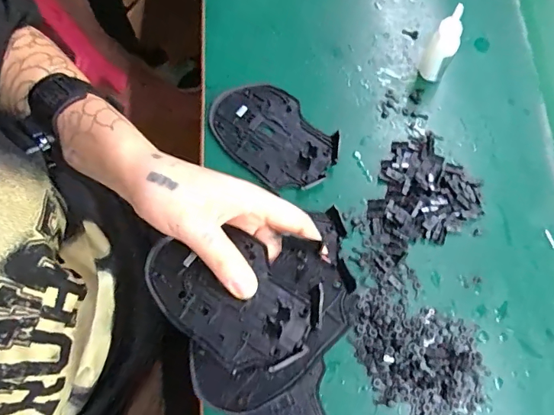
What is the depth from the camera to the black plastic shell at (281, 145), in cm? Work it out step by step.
Edge pixels: (221, 94), (325, 178)
Physical size across the view ≈ 11.4 cm
Size in pixels = sqrt((325 - 221)^2 + (178 - 94)^2) = 134 px
Focal length ≈ 430 px
Distance = focal length * physical size / size in pixels = 430 * 11.4 / 134 = 36.6 cm
